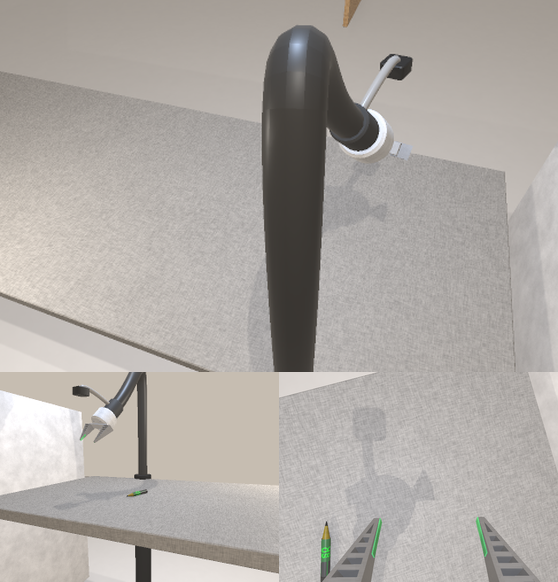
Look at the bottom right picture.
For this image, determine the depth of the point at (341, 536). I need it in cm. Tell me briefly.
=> Around 30.2 centimeters.
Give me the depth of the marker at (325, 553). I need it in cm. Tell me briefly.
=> 28.7 centimeters or so.
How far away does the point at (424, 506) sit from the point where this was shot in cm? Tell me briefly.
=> Its depth is about 31.4 centimeters.
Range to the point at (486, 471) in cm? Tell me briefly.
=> 32.4 centimeters from the camera.
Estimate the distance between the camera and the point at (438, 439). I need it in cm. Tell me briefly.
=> I'd say 32.0 centimeters.
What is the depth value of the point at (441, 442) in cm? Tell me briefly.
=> The camera is 32.0 centimeters from the point at (441, 442).
